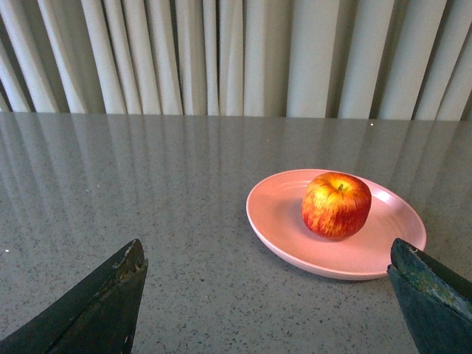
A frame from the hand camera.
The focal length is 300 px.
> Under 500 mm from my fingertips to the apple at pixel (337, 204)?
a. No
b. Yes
b
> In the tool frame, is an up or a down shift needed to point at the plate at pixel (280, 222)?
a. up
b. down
b
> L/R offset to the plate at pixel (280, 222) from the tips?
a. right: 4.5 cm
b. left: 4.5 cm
a
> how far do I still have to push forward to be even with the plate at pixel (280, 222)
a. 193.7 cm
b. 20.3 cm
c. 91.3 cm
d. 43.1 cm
b
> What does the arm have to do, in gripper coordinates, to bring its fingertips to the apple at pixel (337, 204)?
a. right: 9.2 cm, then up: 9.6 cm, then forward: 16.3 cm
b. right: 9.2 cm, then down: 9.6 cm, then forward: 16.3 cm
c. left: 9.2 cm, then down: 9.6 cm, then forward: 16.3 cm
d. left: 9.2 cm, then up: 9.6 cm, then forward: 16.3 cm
b
